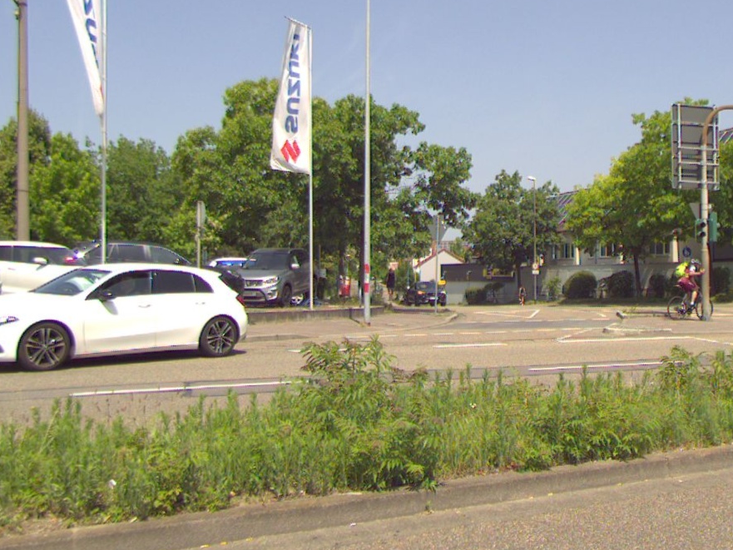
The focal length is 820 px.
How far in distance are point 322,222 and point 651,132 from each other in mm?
28357

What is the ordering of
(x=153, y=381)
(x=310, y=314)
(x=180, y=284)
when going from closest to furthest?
(x=153, y=381), (x=180, y=284), (x=310, y=314)

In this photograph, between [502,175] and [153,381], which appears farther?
[502,175]

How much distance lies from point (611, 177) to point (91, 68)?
41.1 metres

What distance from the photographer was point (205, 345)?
14139 mm

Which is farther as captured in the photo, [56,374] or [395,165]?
[395,165]

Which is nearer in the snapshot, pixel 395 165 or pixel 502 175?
pixel 395 165

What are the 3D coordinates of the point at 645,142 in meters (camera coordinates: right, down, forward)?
(16.24, -7.38, 46.25)

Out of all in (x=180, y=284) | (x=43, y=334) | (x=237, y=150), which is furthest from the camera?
(x=237, y=150)

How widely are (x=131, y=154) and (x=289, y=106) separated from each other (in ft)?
202

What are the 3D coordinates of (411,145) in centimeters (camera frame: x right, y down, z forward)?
(178, -481, 3153)

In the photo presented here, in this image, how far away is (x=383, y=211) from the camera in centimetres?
3056

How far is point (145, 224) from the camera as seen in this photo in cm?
7929

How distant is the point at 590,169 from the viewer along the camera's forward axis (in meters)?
58.2

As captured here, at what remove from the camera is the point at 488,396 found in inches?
268

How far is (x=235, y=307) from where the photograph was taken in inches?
532

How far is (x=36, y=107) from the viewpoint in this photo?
215ft

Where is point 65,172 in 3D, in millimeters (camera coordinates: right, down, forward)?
(-14787, -4899, 42100)

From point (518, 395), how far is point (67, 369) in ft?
22.0

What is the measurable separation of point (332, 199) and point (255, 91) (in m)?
33.4

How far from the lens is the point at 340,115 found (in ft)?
97.0

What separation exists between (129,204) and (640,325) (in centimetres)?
6963

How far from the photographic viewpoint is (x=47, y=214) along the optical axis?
40117 mm
